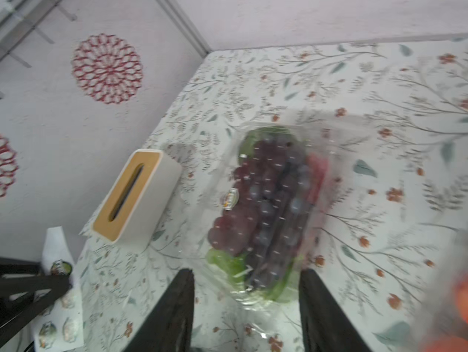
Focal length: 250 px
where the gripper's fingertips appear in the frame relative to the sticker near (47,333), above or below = above
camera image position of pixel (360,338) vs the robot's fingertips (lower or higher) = lower
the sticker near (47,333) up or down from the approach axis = down
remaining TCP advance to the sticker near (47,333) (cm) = 7.9
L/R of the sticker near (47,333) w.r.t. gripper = left
